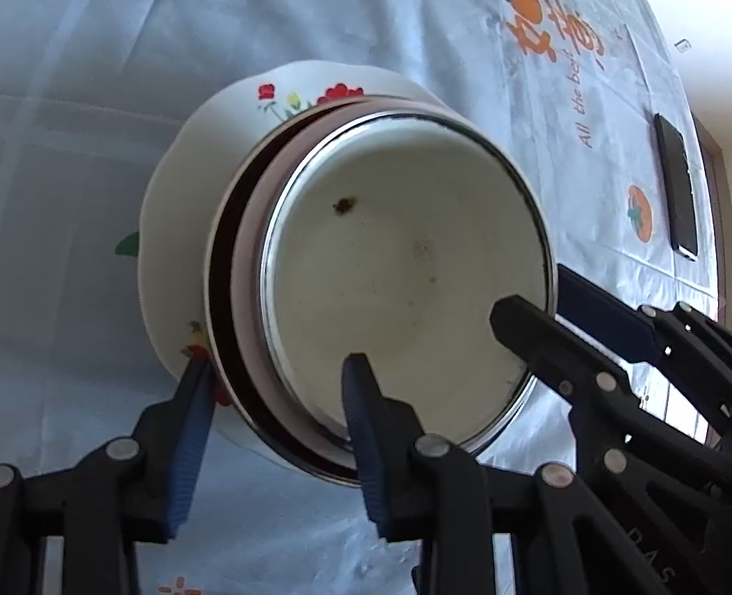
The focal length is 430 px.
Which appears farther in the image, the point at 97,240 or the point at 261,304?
the point at 97,240

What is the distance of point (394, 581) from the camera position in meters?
0.21

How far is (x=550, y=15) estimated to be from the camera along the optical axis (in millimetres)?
320

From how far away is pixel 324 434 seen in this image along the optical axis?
113 millimetres

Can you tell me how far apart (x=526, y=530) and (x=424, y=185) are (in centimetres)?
12.1

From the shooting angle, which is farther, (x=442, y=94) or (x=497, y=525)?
(x=442, y=94)

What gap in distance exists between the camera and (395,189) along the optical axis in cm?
15.8

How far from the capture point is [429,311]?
0.18 m

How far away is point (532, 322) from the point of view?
133mm

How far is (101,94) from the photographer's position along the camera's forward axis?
16.3cm

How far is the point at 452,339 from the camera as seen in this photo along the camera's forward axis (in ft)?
0.55

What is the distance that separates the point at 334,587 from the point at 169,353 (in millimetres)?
165

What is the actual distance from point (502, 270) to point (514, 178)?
35mm

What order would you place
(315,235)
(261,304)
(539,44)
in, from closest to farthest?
(261,304)
(315,235)
(539,44)

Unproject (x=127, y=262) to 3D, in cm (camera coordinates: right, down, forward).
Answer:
(-10.5, -1.4, 16.7)

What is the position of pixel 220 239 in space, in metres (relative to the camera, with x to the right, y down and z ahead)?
(-0.038, -0.015, 0.106)

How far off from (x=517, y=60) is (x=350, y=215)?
0.23m

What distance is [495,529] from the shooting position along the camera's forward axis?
7.5cm

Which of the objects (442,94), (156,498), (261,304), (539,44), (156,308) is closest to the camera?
(156,498)

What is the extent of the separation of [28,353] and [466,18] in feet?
1.16

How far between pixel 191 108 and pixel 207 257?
4.81 inches

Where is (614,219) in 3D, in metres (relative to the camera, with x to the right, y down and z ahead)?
(0.215, -0.059, 0.313)
